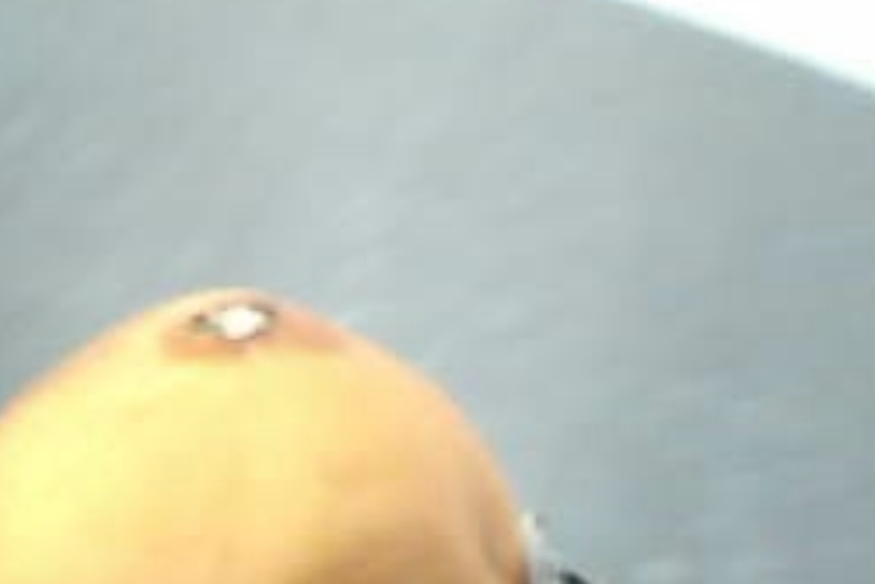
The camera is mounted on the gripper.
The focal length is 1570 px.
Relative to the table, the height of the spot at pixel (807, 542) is 0.000m.
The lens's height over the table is 0.534m.
